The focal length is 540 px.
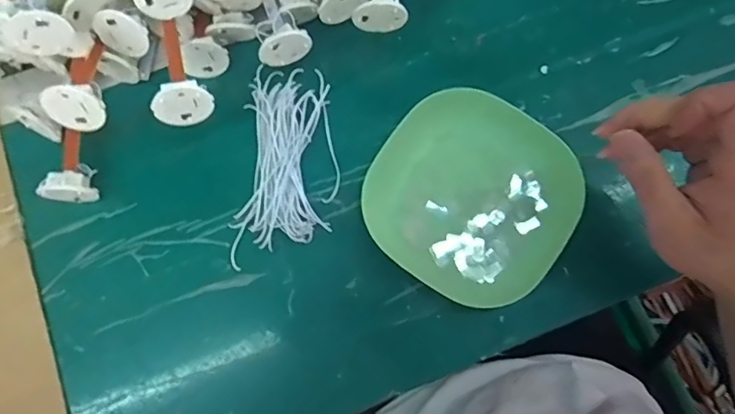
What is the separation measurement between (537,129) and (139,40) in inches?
11.57

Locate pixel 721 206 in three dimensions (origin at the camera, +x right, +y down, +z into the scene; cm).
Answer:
(19.0, 0.0, 29.0)

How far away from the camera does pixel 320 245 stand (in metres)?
0.397

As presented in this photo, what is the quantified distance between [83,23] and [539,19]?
350 mm

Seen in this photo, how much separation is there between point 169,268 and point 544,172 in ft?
0.936

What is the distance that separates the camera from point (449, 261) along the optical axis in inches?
15.66

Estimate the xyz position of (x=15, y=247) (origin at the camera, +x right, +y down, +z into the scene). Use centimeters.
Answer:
(-26.2, 3.0, 40.0)

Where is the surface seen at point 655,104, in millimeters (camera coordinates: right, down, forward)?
(158, -56, 294)

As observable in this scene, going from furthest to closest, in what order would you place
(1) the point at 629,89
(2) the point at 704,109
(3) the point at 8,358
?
(1) the point at 629,89
(3) the point at 8,358
(2) the point at 704,109

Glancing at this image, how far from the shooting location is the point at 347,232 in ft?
1.323

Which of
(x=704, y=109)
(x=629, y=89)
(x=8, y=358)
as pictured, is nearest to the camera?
(x=704, y=109)

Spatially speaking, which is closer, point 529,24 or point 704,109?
point 704,109

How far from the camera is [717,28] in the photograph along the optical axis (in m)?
0.450

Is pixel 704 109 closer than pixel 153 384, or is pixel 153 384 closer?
pixel 704 109

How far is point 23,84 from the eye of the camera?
430 mm

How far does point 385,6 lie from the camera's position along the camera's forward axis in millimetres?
378

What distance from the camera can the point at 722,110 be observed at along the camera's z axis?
0.272 metres

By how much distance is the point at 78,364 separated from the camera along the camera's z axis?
0.384 meters

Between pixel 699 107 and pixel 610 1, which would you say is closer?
pixel 699 107

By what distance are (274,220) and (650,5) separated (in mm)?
357

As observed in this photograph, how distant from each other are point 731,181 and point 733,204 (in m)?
0.013

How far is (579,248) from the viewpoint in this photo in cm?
40.7

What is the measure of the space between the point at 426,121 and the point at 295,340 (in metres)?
0.188
